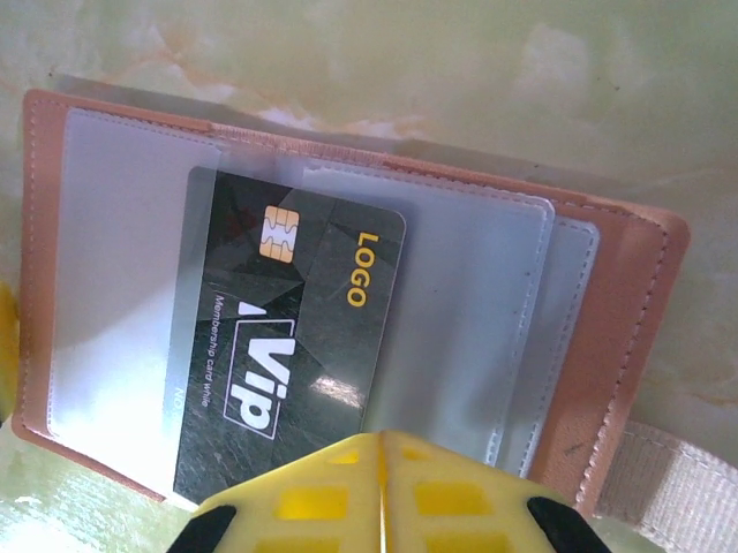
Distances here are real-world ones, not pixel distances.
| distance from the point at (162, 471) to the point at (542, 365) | 0.104 meters |
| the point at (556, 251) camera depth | 0.087 meters |
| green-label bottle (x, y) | can't see any green-label bottle |
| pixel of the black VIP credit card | (310, 345) |
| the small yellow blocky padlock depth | small yellow blocky padlock not visible |
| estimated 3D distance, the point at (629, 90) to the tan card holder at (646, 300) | 0.040 meters |
